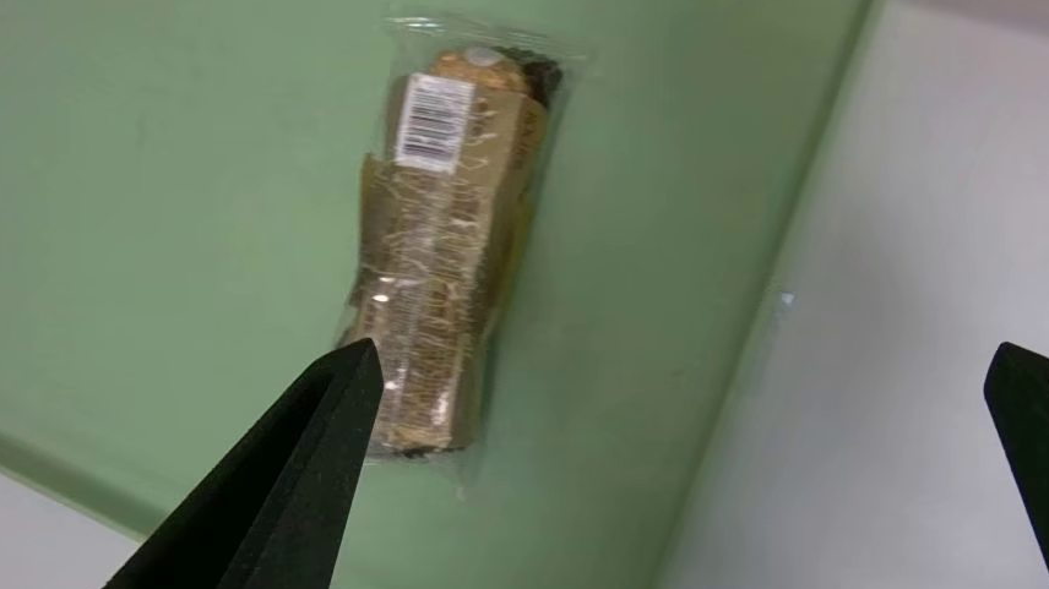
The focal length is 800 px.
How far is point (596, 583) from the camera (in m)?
0.232
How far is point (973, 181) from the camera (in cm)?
21.3
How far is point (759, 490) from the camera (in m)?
0.223
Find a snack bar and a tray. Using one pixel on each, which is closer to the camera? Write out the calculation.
Snack bar: pixel (446, 252), depth ≈ 21.1 cm
Tray: pixel (68, 205), depth ≈ 27.6 cm
Comparison: 21.1 < 27.6
Closer: snack bar
